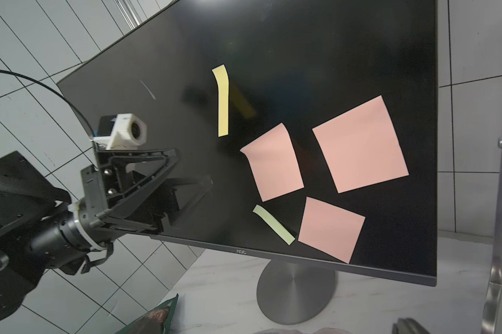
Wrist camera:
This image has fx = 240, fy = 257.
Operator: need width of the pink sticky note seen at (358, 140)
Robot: 0.077 metres.
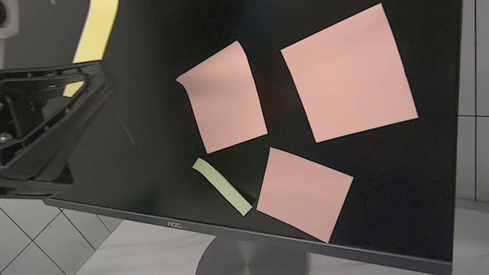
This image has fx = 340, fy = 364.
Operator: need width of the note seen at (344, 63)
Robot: 0.078 metres.
